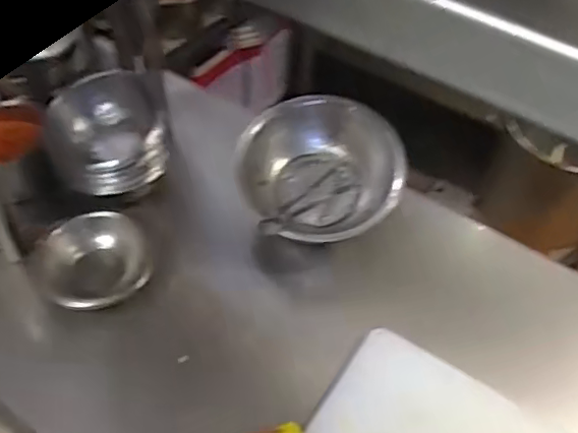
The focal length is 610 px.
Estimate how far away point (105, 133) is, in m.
0.776
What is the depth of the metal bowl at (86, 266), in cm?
79.3
